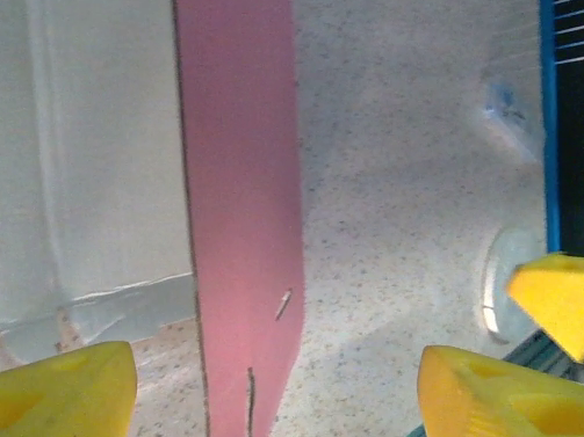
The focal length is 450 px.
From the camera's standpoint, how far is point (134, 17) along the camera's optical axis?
0.214 m

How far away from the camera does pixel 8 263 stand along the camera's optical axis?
186mm

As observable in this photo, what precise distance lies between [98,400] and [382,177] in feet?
0.978

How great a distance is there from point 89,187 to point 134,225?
0.094 ft

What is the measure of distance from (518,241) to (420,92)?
8.69 inches

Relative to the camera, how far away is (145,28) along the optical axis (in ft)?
0.717

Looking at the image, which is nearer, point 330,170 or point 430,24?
point 330,170

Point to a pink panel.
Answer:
(240, 215)

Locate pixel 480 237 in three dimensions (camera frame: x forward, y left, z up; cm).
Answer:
(45.6, -18.5, -1.8)

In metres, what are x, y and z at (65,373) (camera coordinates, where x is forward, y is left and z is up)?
(0.074, 0.038, -0.026)

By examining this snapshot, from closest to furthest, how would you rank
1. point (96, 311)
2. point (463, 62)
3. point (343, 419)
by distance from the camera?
point (96, 311) < point (343, 419) < point (463, 62)

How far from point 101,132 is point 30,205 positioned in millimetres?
46

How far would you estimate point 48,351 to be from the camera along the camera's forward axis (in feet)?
0.650

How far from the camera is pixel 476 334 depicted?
46.1 cm

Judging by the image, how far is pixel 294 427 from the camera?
0.991ft

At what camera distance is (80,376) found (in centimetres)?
7.4

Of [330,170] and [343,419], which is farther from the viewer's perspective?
[343,419]

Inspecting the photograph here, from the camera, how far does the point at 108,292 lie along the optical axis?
21.5 centimetres
